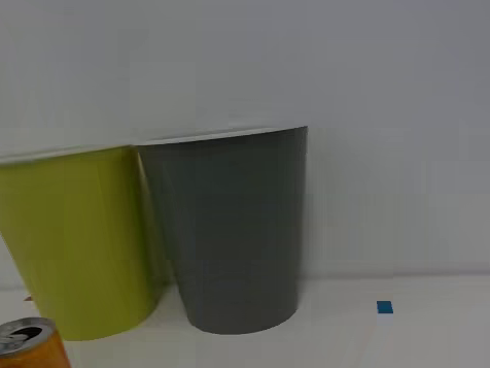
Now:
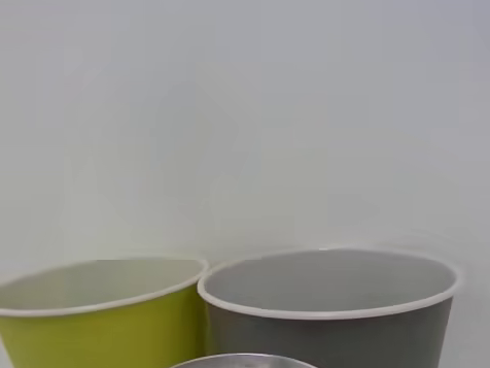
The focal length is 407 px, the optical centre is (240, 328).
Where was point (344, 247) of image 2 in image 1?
[242, 125]
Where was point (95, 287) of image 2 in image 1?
hidden
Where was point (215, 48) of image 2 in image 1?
out of view
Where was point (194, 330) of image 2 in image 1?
[132, 185]
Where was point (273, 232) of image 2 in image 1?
[188, 116]
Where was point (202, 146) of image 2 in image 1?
[125, 45]
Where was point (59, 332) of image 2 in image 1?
[32, 175]
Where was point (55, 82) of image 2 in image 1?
out of view
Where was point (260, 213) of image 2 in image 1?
[177, 101]
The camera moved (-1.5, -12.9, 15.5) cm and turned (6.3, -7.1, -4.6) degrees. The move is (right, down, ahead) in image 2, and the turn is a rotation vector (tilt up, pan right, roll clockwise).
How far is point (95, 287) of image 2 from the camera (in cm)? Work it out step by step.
In image 1: hidden, so can't triangulate
Estimated depth: about 47.1 cm
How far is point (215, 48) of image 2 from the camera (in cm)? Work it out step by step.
In image 1: out of view, so can't triangulate
Estimated depth: about 38.0 cm
